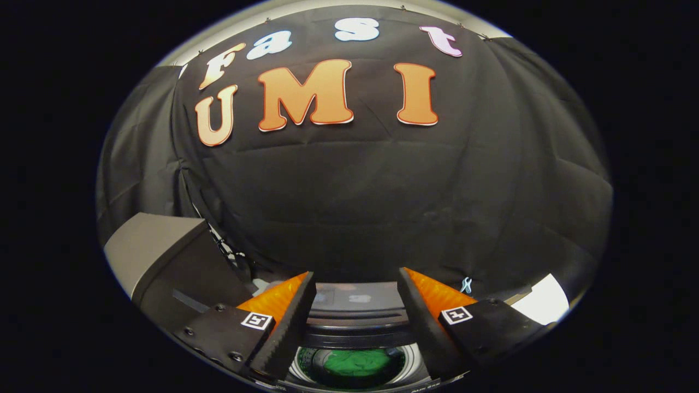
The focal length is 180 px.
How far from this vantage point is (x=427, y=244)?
0.807 metres

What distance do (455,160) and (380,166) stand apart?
311mm

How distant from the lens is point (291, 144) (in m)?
0.621

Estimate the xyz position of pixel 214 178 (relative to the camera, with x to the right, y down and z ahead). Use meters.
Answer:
(-0.734, -0.153, 0.728)

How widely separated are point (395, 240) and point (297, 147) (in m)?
0.620

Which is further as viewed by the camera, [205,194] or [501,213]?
[205,194]

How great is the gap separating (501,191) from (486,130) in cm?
34.0

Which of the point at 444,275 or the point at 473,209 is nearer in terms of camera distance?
the point at 473,209

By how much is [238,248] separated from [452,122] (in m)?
1.482

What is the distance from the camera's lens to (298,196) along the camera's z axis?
0.728 m

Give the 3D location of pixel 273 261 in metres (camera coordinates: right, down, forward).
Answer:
(-0.512, 0.425, 1.011)

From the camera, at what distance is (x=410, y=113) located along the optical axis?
548 mm

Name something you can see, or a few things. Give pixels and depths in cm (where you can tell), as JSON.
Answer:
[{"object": "small clip", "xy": [466, 284], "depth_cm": 94.0}, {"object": "washing machine", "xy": [355, 322]}]

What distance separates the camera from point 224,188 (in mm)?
753

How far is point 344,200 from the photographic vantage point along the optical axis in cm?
71.7

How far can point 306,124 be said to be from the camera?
583mm

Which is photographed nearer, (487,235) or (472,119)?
(472,119)

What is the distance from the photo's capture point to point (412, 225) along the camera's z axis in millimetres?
758
